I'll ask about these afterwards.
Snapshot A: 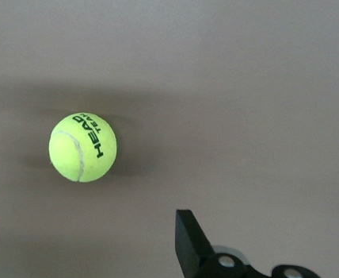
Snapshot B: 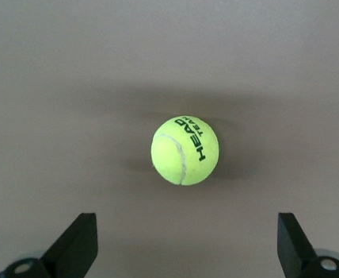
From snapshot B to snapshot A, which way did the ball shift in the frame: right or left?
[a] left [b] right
a
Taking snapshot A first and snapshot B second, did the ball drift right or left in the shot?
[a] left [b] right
b
